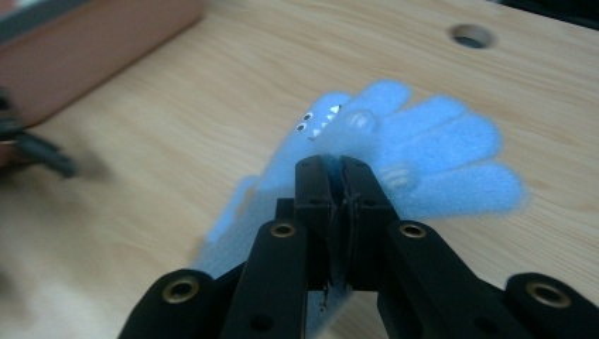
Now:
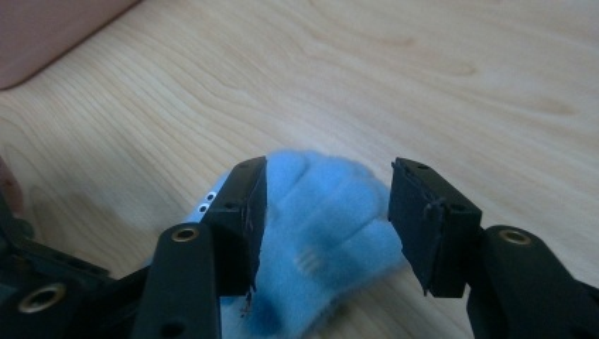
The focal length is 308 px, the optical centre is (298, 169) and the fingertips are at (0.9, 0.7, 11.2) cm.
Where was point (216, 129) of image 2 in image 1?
[219, 155]
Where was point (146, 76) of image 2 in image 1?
[154, 117]
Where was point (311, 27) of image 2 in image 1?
[279, 83]
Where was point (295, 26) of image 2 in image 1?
[267, 82]
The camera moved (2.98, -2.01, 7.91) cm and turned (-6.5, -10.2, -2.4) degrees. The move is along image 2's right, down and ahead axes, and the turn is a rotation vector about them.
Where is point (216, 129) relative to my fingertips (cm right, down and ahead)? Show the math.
In image 1: (219, 155)
Lens distortion: small
Without the rotation = (219, 155) rotated by (6.5, 10.2, 2.4) degrees = (276, 118)
Disparity in x = 276 - 216 = 60 px
Pixels from centre = 276 - 298 = -22 px
Depth = (focal length * move right - pixels from centre * move ahead) / disparity = (308 * 2.98 - (-22) * 7.91) / 60 = (917.84 - (-174.02)) / 60 = 1091.86 / 60 = 18.2 cm
Right of the camera = (x - centre x) * depth / focal length = (216 - 298) * 18.2 / 308 = -4.8 cm
Down from the camera = (y - centre y) * depth / focal length = (129 - 169) * 18.2 / 308 = -2.4 cm
Offset = (right, down, depth) - fingertips = (-4.8, -2.4, 18.2) - (0.9, 0.7, 11.2) = (-5.7, -3.1, 7.0) cm
Would closing now pinch that exact spot? no
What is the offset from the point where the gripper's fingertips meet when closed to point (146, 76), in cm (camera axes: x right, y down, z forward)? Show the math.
In image 1: (154, 117)
Lens distortion: small
Without the rotation = (154, 117) rotated by (6.5, 10.2, 2.4) degrees = (216, 80)
Disparity in x = 216 - 146 = 70 px
Pixels from centre = 216 - 298 = -82 px
Depth = (focal length * move right - pixels from centre * move ahead) / disparity = (308 * 2.98 - (-82) * 7.91) / 70 = (917.84 - (-648.62)) / 70 = 1566.46 / 70 = 22.4 cm
Right of the camera = (x - centre x) * depth / focal length = (146 - 298) * 22.4 / 308 = -11.1 cm
Down from the camera = (y - centre y) * depth / focal length = (76 - 169) * 22.4 / 308 = -6.8 cm
Offset = (right, down, depth) - fingertips = (-11.1, -6.8, 22.4) - (0.9, 0.7, 11.2) = (-12.0, -7.5, 11.2) cm
Would closing now pinch that exact spot? no
